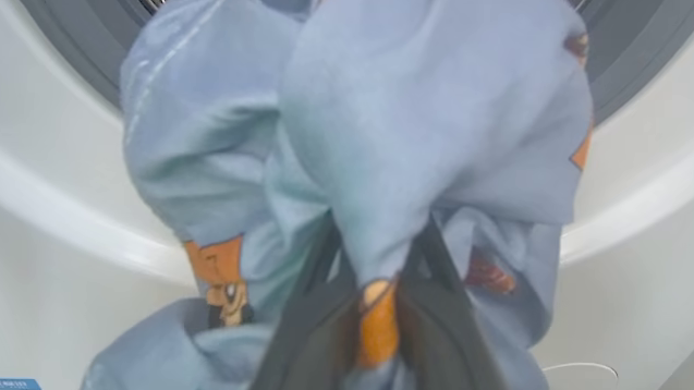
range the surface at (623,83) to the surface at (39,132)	294mm
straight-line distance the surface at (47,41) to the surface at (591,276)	336mm
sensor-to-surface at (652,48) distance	242mm
